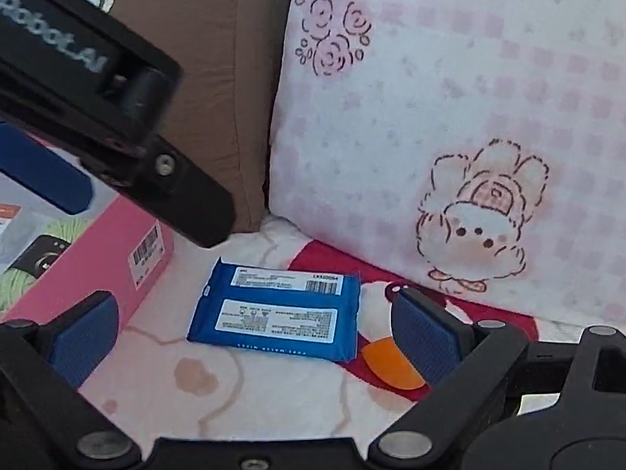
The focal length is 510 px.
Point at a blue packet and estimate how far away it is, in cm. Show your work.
Pixel: (276, 312)
Opposite edges: (199, 300), (356, 320)
Span in the image = √((356 - 199)² + (320 - 300)²) = 158 px
Real span ≈ 12.7 cm
Distance = focal length · real span / span in the image = 510 · 12.7 / 158 = 41.0 cm
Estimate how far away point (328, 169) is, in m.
0.42
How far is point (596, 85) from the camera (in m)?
0.30
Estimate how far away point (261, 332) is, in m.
0.37
